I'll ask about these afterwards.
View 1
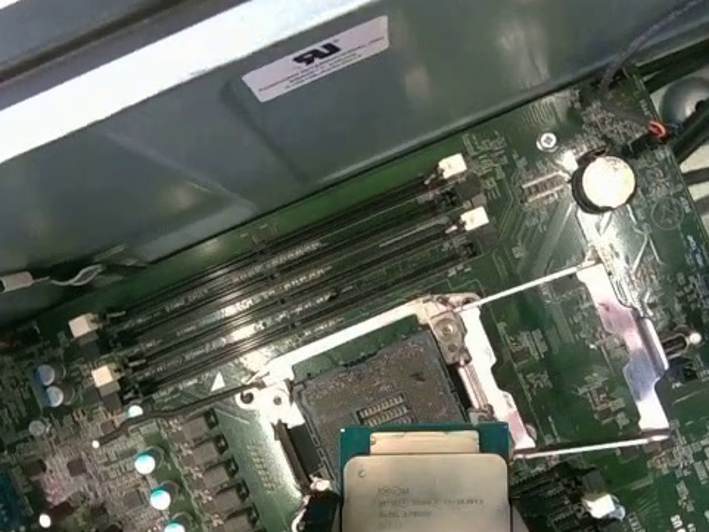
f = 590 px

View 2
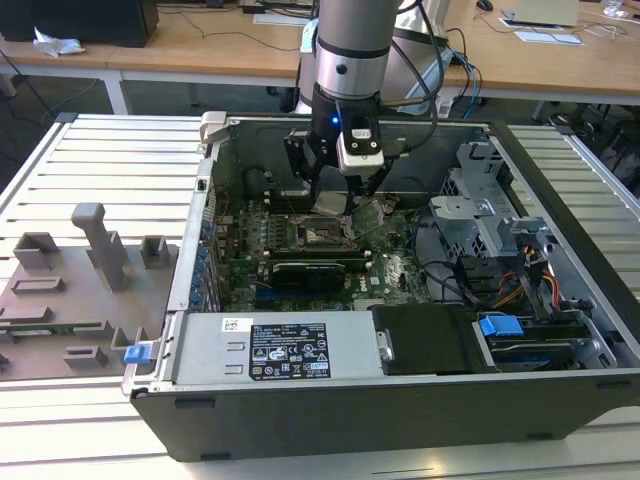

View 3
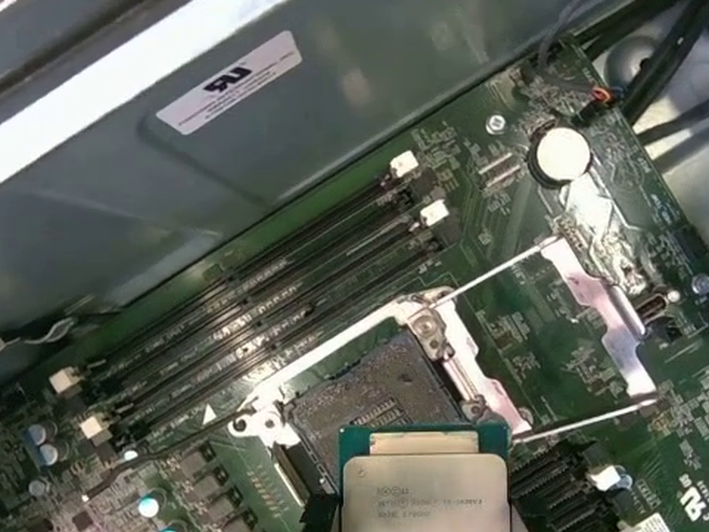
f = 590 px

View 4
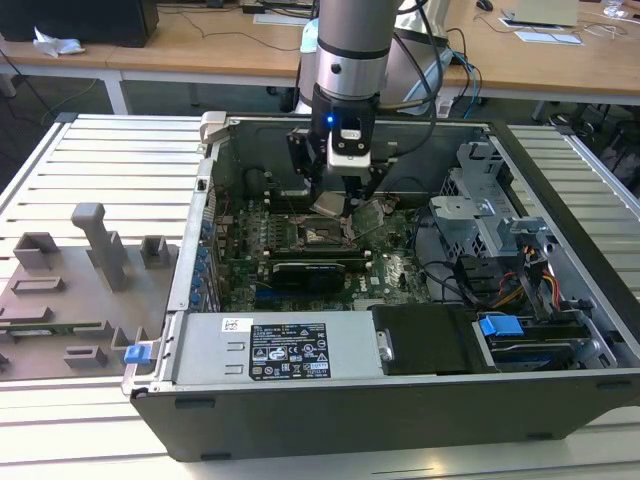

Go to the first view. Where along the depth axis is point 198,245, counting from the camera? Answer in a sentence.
In camera coordinates, point 198,245 has a depth of 23.5cm.

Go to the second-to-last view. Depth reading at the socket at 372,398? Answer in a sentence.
The photo places the socket at 372,398 at a depth of 22.3cm.

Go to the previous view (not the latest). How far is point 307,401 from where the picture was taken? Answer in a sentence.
Looking through the camera, point 307,401 is about 22.5cm away.

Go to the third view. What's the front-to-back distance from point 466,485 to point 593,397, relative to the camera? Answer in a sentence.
The camera's distance to point 593,397 is greater than its distance to point 466,485 by 7.3cm.

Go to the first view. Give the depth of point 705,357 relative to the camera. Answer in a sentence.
The range from the camera to point 705,357 is 21.8cm.

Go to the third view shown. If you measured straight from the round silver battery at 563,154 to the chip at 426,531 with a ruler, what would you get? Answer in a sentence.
The distance of the round silver battery at 563,154 from the chip at 426,531 is about 14.5cm.

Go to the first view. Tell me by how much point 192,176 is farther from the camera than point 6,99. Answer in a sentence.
Along the viewing axis, point 192,176 lies beyond point 6,99 by 7.3cm.

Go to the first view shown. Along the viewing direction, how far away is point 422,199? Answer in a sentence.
Looking through the camera, point 422,199 is about 22.7cm away.

